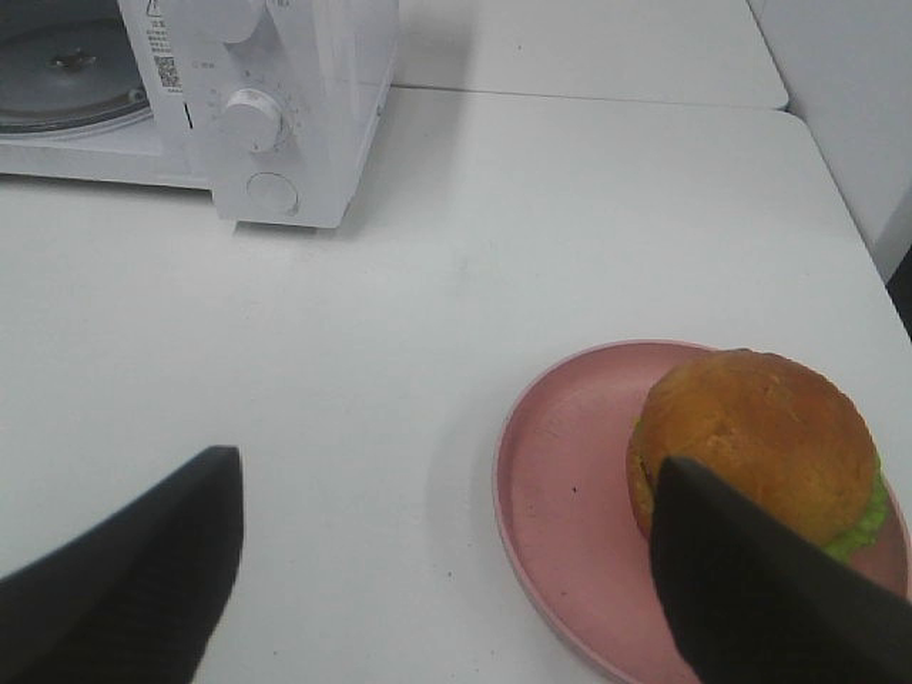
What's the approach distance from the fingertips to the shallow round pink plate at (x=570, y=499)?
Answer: 8.8 in
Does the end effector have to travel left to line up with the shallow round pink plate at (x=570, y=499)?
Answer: no
